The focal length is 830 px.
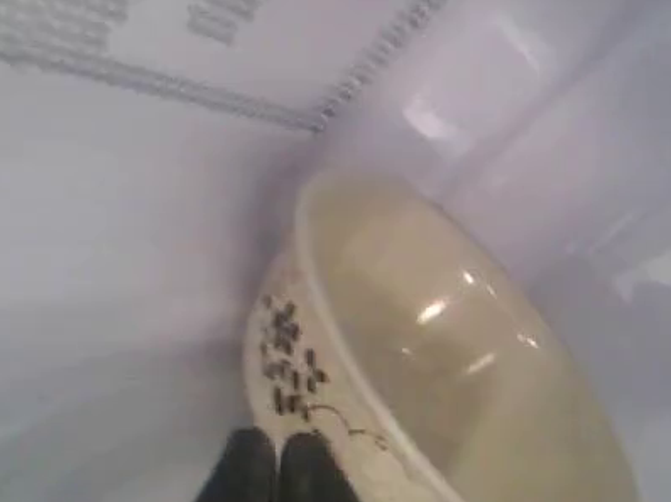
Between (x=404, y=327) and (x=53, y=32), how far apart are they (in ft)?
0.637

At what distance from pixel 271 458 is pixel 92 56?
3.61 inches

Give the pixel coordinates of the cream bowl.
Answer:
[467, 411]

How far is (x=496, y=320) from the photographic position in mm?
312

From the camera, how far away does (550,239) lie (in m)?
0.310

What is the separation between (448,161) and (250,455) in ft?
0.664

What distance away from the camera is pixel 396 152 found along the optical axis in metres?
0.283

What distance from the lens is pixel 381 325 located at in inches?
12.07

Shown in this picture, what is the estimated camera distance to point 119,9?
153 millimetres

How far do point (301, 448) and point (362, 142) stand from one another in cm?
17.3

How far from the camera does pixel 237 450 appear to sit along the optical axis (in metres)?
0.106

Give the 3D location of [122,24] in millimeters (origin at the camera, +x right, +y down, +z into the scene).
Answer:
(-40, -43, 156)

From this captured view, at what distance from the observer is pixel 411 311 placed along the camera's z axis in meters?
0.313

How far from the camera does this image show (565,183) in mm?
301

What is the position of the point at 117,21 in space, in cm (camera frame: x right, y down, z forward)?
(-4.1, -4.3, 15.5)
